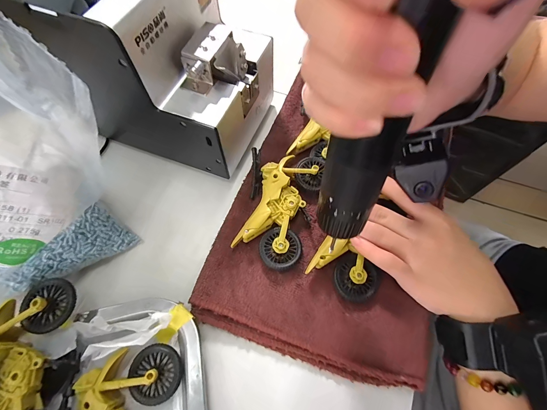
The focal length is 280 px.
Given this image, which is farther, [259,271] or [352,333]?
[259,271]

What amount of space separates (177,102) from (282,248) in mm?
151

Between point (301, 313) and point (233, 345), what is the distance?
0.06 meters

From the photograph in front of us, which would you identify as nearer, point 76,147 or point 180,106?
point 76,147

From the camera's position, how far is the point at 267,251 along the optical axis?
245 mm

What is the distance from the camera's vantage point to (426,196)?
183 mm

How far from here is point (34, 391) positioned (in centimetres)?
18.0

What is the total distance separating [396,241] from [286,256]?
94 millimetres

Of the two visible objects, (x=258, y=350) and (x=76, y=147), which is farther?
(x=258, y=350)

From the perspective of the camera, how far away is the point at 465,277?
0.22m

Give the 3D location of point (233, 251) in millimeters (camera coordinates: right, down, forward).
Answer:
(-36, 43, 250)

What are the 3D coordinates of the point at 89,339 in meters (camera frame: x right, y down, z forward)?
(-0.138, 0.101, 0.208)

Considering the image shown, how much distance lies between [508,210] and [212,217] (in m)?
1.27

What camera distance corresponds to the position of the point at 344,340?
0.708 ft

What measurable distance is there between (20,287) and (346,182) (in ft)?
0.83

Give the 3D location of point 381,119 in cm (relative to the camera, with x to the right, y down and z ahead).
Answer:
(4.2, -3.3, 10.7)

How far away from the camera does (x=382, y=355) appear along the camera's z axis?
210 millimetres

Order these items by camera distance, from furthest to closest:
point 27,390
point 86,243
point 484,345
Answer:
point 86,243 → point 484,345 → point 27,390

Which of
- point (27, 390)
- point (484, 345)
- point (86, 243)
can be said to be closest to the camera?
point (27, 390)

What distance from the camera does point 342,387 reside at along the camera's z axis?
20.9 centimetres

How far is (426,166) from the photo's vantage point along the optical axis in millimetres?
172

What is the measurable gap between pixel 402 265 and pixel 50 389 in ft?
0.91

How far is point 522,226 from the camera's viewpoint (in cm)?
104.1
